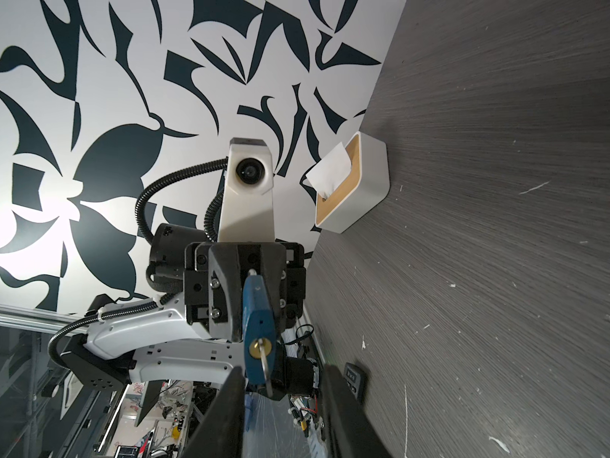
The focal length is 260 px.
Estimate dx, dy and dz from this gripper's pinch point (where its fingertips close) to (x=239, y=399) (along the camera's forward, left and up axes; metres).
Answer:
(-0.019, 0.011, 0.004)

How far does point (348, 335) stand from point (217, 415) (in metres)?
0.432

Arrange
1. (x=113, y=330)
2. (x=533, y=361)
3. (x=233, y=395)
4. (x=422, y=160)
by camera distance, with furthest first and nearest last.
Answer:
(x=422, y=160), (x=113, y=330), (x=533, y=361), (x=233, y=395)

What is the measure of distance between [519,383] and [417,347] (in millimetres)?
108

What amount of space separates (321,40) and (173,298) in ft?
2.040

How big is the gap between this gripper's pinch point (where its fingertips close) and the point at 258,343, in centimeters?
2.2

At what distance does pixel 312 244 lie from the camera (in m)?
0.791

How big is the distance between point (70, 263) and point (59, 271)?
37 millimetres

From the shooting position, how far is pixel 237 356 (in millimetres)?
448

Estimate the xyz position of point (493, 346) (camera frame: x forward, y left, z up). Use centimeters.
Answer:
(25.4, -17.5, -10.3)

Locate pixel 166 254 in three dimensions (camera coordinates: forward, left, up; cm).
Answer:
(25.8, 14.7, -2.6)

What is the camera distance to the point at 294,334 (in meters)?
0.633

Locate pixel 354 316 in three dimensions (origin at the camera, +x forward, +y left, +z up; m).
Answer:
(0.463, -0.086, -0.147)

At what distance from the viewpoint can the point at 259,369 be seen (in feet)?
0.377

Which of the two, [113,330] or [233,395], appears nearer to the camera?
[233,395]

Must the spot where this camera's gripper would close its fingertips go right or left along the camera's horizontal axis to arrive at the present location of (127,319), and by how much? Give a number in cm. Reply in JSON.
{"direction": "left", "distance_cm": 24.3}

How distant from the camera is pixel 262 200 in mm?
204

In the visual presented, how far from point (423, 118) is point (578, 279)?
0.296m

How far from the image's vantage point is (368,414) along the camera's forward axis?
372mm

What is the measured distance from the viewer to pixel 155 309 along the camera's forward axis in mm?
344

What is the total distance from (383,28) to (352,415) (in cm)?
78.4

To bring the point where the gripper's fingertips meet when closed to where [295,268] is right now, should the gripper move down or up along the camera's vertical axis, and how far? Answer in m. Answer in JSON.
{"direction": "up", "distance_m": 0.020}

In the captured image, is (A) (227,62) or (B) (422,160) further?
(A) (227,62)

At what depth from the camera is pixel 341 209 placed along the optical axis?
507 mm

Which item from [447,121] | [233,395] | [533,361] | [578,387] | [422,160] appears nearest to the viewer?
[233,395]

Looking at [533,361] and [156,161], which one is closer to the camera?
[533,361]

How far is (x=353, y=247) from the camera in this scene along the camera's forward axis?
525 mm
